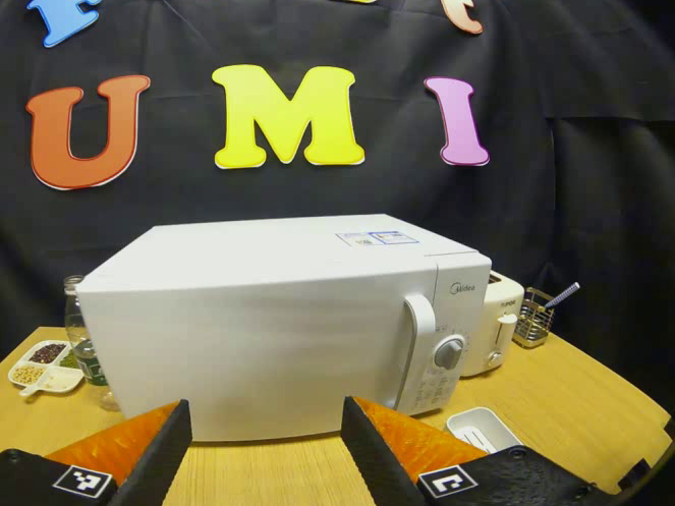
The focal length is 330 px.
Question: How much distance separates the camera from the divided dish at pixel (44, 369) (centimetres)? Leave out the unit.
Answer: 33.2

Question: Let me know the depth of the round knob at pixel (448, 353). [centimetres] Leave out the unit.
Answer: 32.5

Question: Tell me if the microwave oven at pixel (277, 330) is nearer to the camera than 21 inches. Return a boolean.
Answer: True

